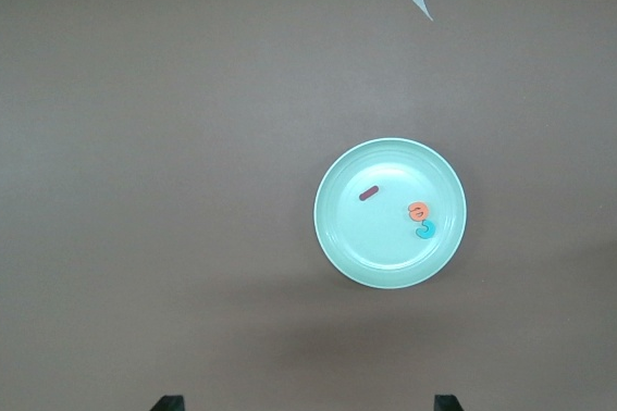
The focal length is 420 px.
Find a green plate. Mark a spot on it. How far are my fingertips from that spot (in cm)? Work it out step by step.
Where the fingertips would meet: at (310, 404), depth ≈ 16.4 cm
Green plate: at (371, 239), depth ≈ 57.2 cm
Forward = object depth − fingertip depth = 57.2 − 16.4 = 40.8 cm
Right of the fingertips ≈ 5.7 cm
Down from the fingertips ≈ -7.0 cm
Distance = √(forward² + right² + down²) = √(40.8² + 5.7² + (-7.0)²) = 41.8 cm
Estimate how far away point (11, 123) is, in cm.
57.3
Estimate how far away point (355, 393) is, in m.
0.61
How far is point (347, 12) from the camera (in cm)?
53.8
